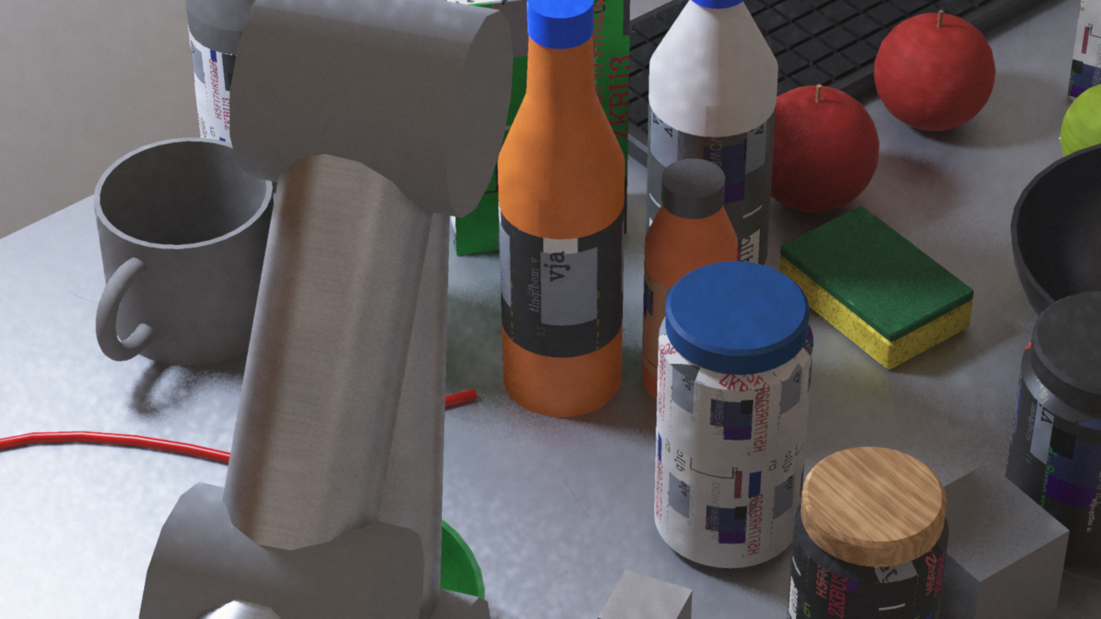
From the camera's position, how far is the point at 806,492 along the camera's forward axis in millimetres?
1151

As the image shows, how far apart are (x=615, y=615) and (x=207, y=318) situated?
0.940 ft

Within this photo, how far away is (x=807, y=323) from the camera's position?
3.989ft

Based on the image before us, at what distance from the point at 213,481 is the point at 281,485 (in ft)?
1.574

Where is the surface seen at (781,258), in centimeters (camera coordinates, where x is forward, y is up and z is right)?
(143.3, 2.7, 12.0)

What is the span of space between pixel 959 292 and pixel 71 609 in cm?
47.1

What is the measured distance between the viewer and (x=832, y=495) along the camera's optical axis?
1149 mm

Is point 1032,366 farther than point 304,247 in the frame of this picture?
Yes

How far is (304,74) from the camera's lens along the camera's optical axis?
85.7 centimetres

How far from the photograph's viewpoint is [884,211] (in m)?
1.490

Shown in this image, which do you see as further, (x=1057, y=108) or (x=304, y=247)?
(x=1057, y=108)

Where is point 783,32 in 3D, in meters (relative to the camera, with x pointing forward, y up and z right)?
(1.587, 0.160, 0.134)

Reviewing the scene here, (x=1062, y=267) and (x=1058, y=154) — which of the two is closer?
(x=1062, y=267)

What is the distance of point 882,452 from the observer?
116.8 centimetres

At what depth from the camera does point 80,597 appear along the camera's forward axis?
4.201ft

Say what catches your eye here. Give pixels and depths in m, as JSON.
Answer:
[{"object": "bottle", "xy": [561, 225], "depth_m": 1.289}, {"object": "jar", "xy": [869, 539], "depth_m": 1.130}]

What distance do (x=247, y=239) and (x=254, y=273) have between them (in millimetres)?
24

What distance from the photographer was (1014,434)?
1.277 m
